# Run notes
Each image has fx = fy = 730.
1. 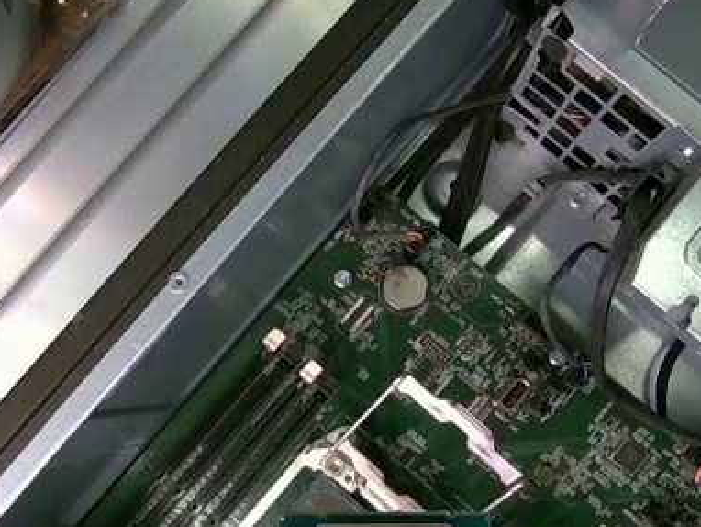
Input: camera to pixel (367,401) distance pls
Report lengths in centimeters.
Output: 31.7
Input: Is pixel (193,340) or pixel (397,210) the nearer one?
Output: pixel (193,340)
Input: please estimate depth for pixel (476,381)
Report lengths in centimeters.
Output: 31.7
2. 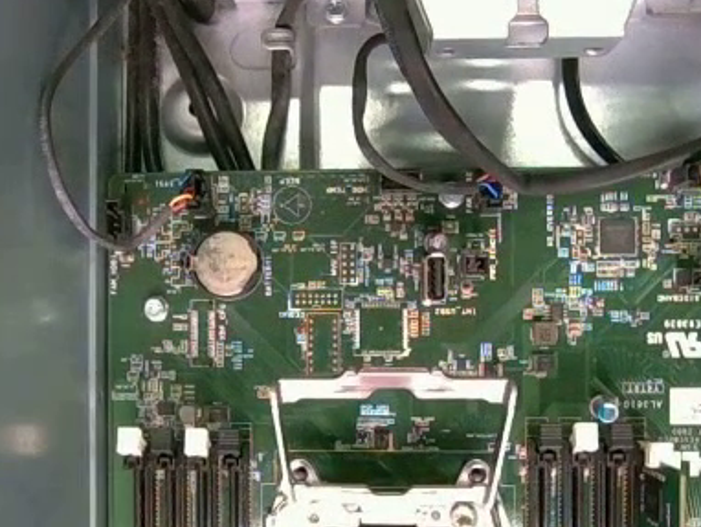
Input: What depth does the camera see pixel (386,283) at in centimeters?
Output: 23.0
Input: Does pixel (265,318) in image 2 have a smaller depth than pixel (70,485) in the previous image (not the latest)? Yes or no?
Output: yes
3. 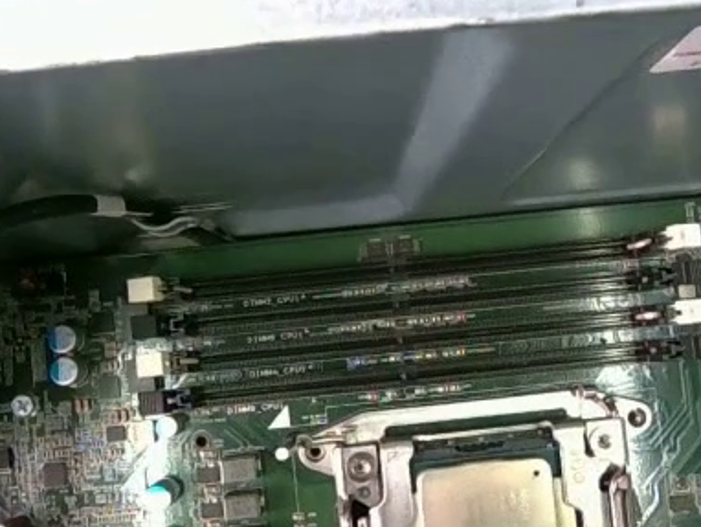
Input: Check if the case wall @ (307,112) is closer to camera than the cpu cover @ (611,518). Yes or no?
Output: yes
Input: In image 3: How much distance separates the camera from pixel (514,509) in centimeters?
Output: 19.7
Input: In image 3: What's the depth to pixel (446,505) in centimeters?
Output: 19.7
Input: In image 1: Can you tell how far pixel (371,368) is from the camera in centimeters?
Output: 31.9
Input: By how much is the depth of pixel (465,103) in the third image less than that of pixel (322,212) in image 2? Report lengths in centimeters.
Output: 11.1
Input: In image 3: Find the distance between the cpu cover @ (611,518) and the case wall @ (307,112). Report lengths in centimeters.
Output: 14.6
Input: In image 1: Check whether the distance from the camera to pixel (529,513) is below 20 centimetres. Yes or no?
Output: no
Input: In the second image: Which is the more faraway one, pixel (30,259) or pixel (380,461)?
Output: pixel (380,461)
